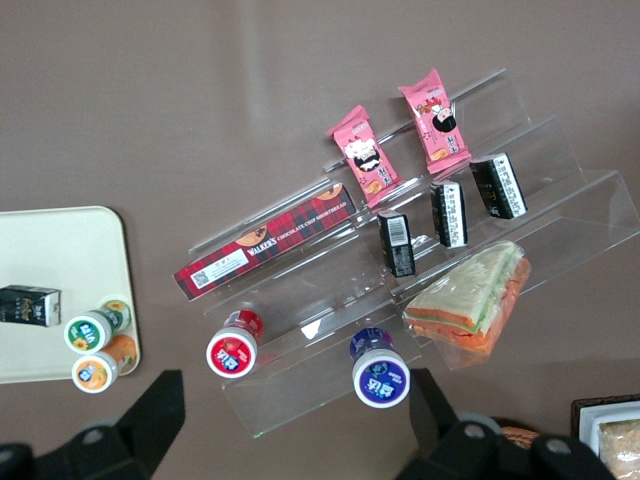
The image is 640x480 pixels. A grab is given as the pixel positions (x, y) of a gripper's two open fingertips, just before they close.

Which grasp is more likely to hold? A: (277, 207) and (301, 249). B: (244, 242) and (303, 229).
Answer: A

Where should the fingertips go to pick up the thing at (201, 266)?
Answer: [[253, 218], [278, 262]]

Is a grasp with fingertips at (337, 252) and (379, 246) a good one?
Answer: No

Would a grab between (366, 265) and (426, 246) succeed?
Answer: Yes

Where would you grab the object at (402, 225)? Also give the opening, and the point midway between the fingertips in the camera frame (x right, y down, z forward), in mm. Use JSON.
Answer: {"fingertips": [[373, 245], [415, 237]], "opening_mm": 51, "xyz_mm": [85, 1, 468]}

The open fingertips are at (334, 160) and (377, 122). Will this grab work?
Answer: Yes

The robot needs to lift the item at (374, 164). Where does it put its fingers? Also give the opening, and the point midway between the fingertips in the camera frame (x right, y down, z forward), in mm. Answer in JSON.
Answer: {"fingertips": [[337, 163], [380, 137]], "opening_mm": 69, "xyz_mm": [47, -123, 527]}

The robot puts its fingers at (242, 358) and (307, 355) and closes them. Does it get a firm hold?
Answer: No

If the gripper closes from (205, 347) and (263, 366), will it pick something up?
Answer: Yes

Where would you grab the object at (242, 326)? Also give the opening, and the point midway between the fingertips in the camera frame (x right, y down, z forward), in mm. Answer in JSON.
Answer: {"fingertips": [[207, 330], [266, 358]], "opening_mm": 78, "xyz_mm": [-104, 125, 461]}

